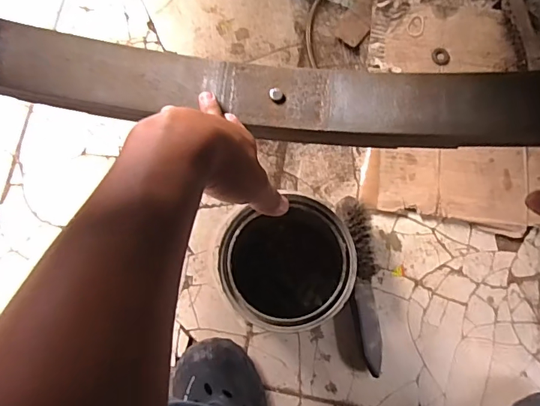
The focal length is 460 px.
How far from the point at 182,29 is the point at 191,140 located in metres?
0.538

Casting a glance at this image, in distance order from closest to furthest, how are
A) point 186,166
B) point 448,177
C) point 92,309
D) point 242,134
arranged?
point 92,309 → point 186,166 → point 242,134 → point 448,177

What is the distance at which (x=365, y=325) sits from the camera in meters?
0.605

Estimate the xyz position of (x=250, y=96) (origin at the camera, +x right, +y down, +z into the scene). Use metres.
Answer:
(-0.018, -0.100, 0.432)

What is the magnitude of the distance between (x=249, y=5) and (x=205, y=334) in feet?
1.686

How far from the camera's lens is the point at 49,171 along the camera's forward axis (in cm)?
70.5

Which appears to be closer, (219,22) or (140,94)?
(140,94)

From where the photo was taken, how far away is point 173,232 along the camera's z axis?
237 millimetres

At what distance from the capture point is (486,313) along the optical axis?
0.630 meters

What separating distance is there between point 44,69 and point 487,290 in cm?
60.8

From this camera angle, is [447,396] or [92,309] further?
[447,396]

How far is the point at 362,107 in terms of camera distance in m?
0.428

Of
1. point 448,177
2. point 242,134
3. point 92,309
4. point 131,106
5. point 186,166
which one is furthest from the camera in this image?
point 448,177

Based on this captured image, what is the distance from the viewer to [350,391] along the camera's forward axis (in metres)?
0.604

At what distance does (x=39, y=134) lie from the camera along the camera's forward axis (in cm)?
70.0

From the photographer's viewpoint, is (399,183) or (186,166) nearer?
(186,166)

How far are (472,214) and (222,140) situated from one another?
0.503 m

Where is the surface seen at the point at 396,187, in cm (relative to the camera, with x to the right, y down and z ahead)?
(18.3, -2.2, 66.2)

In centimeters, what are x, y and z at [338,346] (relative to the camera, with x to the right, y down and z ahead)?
(9.3, 19.5, 61.9)

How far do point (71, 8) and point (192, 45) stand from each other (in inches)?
8.25

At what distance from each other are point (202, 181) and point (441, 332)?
0.491 meters

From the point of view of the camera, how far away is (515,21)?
68.6 cm

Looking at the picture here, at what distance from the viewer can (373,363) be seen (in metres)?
0.594
